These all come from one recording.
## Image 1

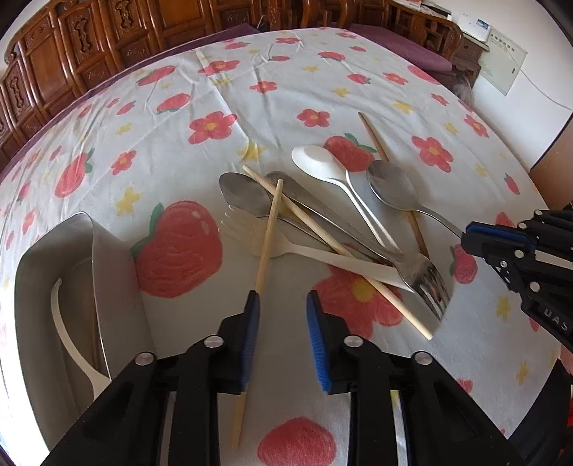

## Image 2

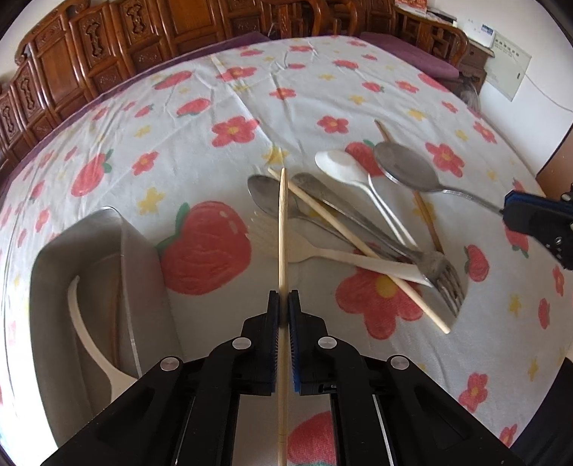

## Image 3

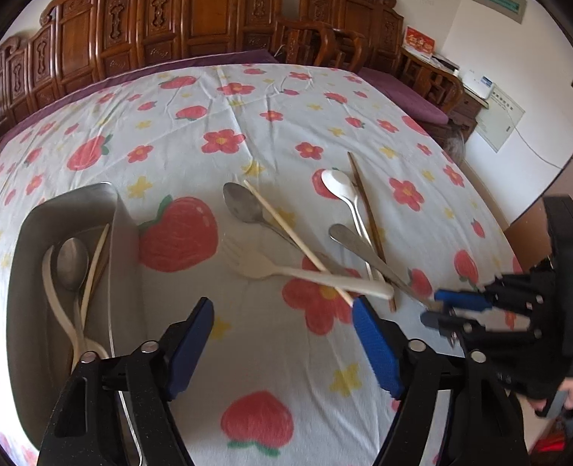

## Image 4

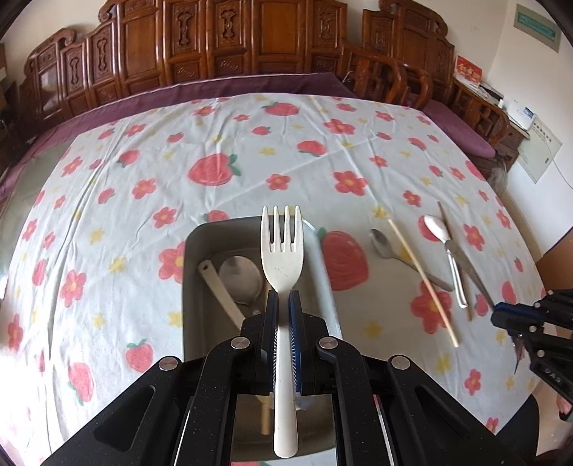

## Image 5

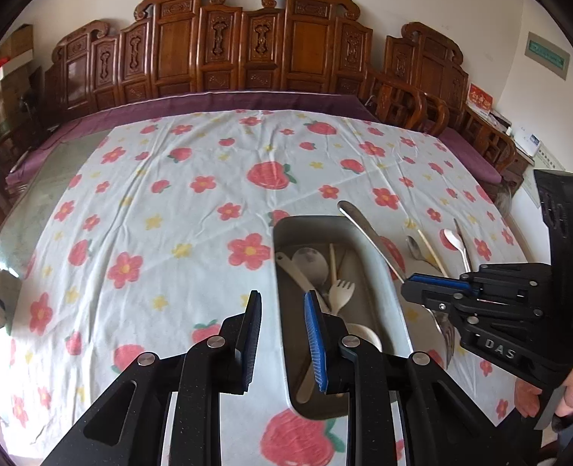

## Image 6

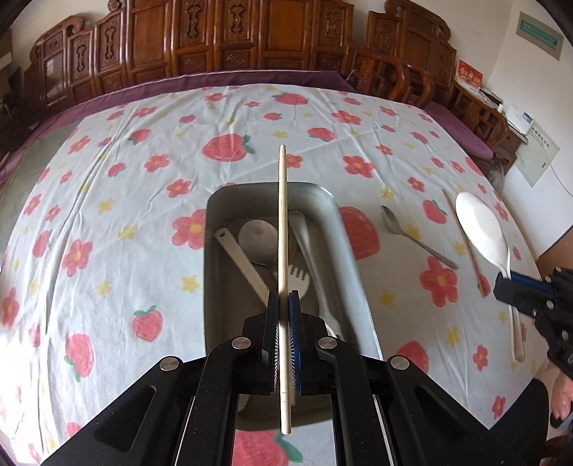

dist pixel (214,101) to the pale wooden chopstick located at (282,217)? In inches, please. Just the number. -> 17.4
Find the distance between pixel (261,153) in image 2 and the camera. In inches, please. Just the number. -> 8.4
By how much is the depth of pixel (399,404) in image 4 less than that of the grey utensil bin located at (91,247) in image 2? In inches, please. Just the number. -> 3.7
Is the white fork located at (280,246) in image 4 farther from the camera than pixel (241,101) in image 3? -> no
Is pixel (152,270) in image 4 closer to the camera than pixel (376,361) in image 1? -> no
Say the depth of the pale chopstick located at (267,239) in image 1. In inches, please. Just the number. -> 6.2
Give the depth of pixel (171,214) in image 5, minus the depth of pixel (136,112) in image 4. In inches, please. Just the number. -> -15.6
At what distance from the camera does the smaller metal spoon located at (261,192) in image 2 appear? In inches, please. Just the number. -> 6.8
